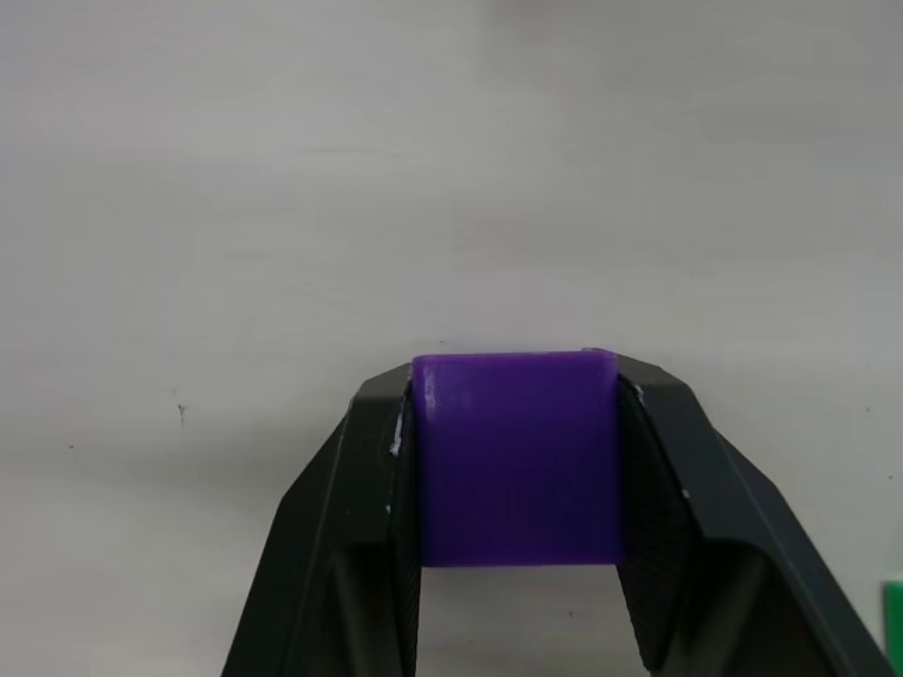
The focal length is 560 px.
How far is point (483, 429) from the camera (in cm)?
7.8
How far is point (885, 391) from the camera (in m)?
0.10
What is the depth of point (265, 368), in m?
0.10
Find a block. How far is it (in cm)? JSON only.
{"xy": [518, 453], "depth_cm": 7.8}
